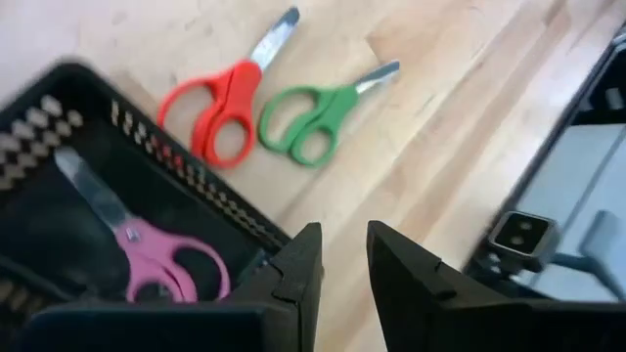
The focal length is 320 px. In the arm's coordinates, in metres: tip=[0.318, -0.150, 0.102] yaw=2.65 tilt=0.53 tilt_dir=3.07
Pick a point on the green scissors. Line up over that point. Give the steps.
Green scissors: at (335, 101)
Spot straight below the gripper: (252, 187)
Offset right in the picture ≈ 0.061 m
Offset up in the picture ≈ 0.056 m
Picture right, in the arm's axes = (cos(yaw), sin(yaw)) = (cos(2.65), sin(2.65)) = (-0.882, 0.472)
Picture up, in the arm's axes = (-sin(yaw), cos(yaw)) = (-0.472, -0.882)
Move = offset right × picture right + offset up × picture up = 0.061 × (-0.882, 0.472) + 0.056 × (-0.472, -0.882) = (-0.080, -0.021) m
New position = tip + move = (0.318, -0.150) + (-0.080, -0.021) = (0.238, -0.171) m
Distance to move = √((-0.080)² + (-0.021)²) = 0.083 m
Lined up to begin with (within 0.02 m)? 0.083 ≥ 0.02, so no
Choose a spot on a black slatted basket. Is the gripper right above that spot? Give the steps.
Black slatted basket: at (64, 265)
Spot straight below the gripper: (252, 187)
Offset right in the picture ≈ -0.102 m
Offset up in the picture ≈ -0.033 m
Picture right, in the arm's axes = (cos(yaw), sin(yaw)) = (cos(2.65), sin(2.65)) = (-0.882, 0.472)
Picture up, in the arm's axes = (-sin(yaw), cos(yaw)) = (-0.472, -0.882)
Move = offset right × picture right + offset up × picture up = -0.102 × (-0.882, 0.472) + (-0.033) × (-0.472, -0.882) = (0.106, -0.019) m
New position = tip + move = (0.318, -0.150) + (0.106, -0.019) = (0.424, -0.169) m
Distance to move = √(0.106² + (-0.019)²) = 0.108 m
Lined up (within 0.02 m)? 0.108 ≥ 0.02, so no
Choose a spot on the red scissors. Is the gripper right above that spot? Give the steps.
Red scissors: at (231, 86)
Spot straight below the gripper: (252, 187)
Offset right in the picture ≈ -0.013 m
Offset up in the picture ≈ 0.062 m
Picture right, in the arm's axes = (cos(yaw), sin(yaw)) = (cos(2.65), sin(2.65)) = (-0.882, 0.472)
Picture up, in the arm's axes = (-sin(yaw), cos(yaw)) = (-0.472, -0.882)
Move = offset right × picture right + offset up × picture up = -0.013 × (-0.882, 0.472) + 0.062 × (-0.472, -0.882) = (-0.018, -0.061) m
New position = tip + move = (0.318, -0.150) + (-0.018, -0.061) = (0.300, -0.211) m
Distance to move = √((-0.018)² + (-0.061)²) = 0.064 m
Lined up (within 0.02 m)? 0.064 ≥ 0.02, so no
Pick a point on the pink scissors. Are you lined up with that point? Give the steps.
Pink scissors: at (151, 245)
Spot straight below the gripper: (252, 187)
Offset right in the picture ≈ -0.061 m
Offset up in the picture ≈ -0.029 m
Picture right, in the arm's axes = (cos(yaw), sin(yaw)) = (cos(2.65), sin(2.65)) = (-0.882, 0.472)
Picture up, in the arm's axes = (-sin(yaw), cos(yaw)) = (-0.472, -0.882)
Move = offset right × picture right + offset up × picture up = -0.061 × (-0.882, 0.472) + (-0.029) × (-0.472, -0.882) = (0.067, -0.003) m
New position = tip + move = (0.318, -0.150) + (0.067, -0.003) = (0.385, -0.153) m
Distance to move = √(0.067² + (-0.003)²) = 0.067 m
Lined up (within 0.02 m)? 0.067 ≥ 0.02, so no
